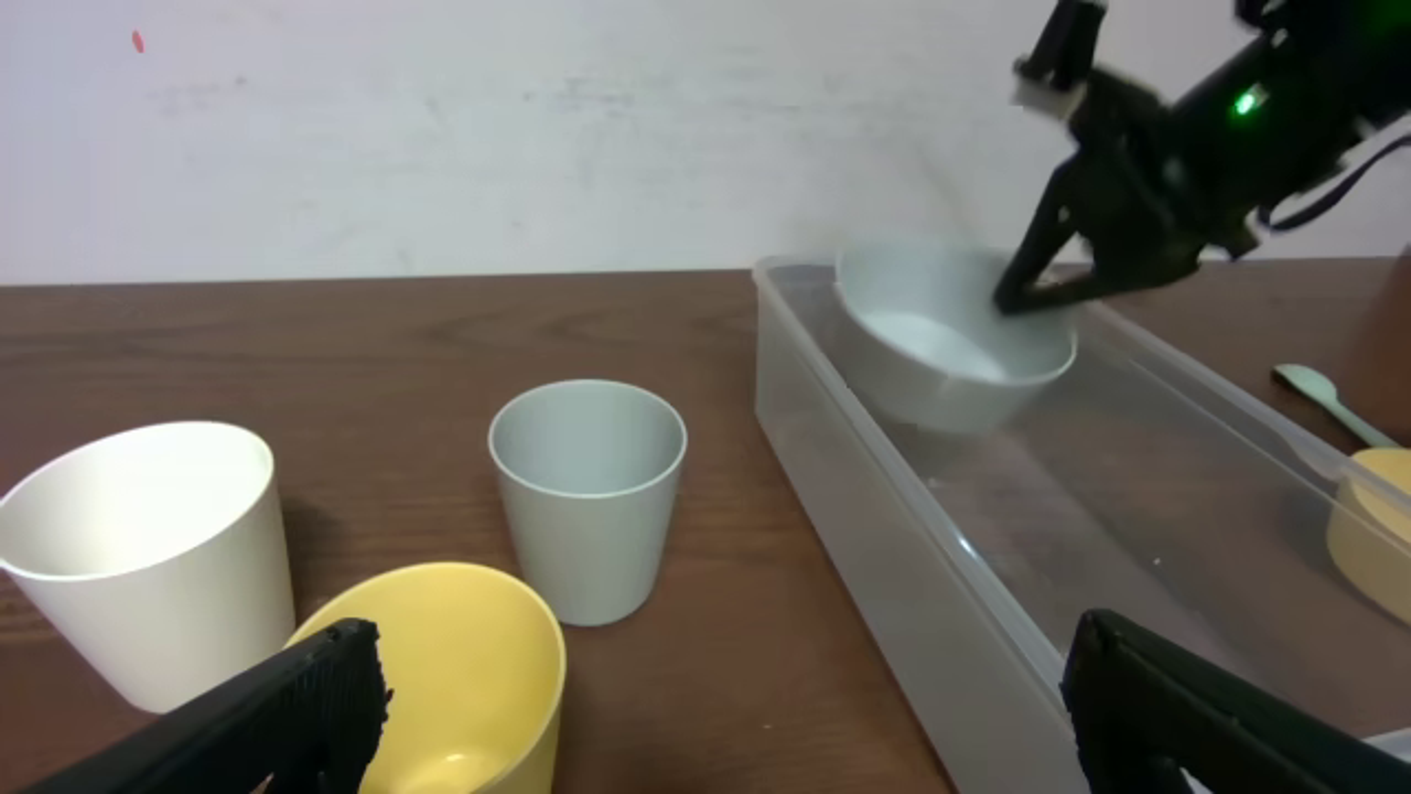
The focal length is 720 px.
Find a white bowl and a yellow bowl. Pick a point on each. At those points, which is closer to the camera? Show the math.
White bowl: at (962, 342), depth ≈ 41.7 cm
Yellow bowl: at (1370, 526), depth ≈ 26.4 cm
Comparison: 26.4 < 41.7
Answer: yellow bowl
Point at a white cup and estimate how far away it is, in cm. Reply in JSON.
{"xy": [184, 554], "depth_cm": 21.7}
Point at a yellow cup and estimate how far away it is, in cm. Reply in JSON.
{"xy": [472, 658], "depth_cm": 23.4}
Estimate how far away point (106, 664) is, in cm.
23.5
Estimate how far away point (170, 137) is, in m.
0.48
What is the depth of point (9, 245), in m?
0.50
